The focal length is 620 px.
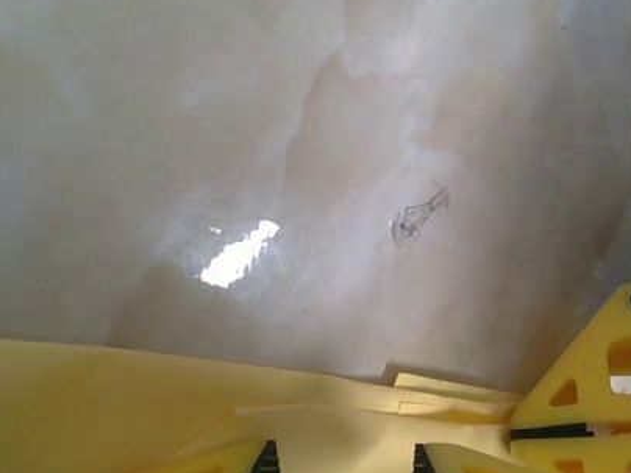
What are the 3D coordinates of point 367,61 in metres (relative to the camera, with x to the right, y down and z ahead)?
(0.008, -0.026, 0.092)

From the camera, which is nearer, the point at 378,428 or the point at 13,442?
the point at 13,442

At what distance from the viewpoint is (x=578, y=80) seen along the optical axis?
124 mm

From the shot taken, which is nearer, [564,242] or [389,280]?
[389,280]

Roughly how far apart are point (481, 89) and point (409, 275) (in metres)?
0.035

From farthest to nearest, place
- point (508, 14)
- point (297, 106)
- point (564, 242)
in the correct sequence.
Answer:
point (564, 242)
point (508, 14)
point (297, 106)

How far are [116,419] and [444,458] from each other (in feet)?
0.142

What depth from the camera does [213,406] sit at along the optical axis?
8.6 centimetres

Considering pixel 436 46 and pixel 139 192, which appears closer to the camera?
pixel 139 192

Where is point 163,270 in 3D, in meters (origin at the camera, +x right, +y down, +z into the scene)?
(-0.019, 0.004, 0.079)

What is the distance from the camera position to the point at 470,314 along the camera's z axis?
0.117 metres

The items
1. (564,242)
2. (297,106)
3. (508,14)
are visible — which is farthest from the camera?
(564,242)

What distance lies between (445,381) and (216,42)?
0.075m

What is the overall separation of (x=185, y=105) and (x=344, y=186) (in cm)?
2.8

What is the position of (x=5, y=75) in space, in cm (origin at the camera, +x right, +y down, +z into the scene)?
(-3.2, -1.7, 6.5)

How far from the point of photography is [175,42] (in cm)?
7.5

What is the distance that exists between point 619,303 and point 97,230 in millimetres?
97

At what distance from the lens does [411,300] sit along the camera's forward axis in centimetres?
10.7

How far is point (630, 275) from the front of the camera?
0.152m

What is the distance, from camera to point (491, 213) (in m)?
0.115

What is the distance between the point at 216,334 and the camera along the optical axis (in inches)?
3.35

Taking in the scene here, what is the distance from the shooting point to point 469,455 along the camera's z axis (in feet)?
0.272

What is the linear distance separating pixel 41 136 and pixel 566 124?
100 mm
